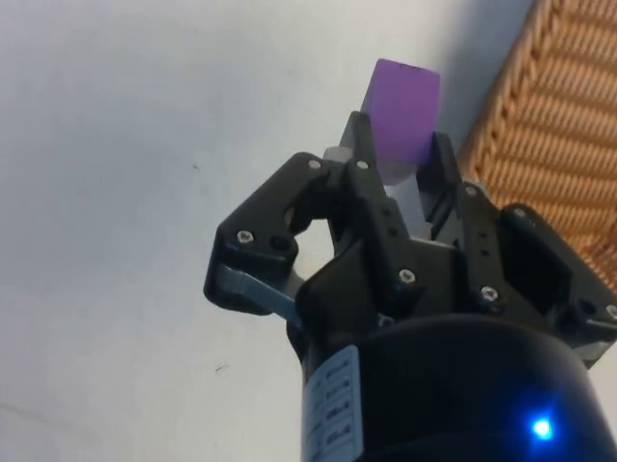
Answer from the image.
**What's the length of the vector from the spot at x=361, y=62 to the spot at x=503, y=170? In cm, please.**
I get 12.8 cm.

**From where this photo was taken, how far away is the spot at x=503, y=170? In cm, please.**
I'd estimate 41.9 cm.

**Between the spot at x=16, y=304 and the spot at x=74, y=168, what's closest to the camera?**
The spot at x=74, y=168, by the look of it.

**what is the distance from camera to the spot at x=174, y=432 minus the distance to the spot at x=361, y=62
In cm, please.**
About 23.1 cm.

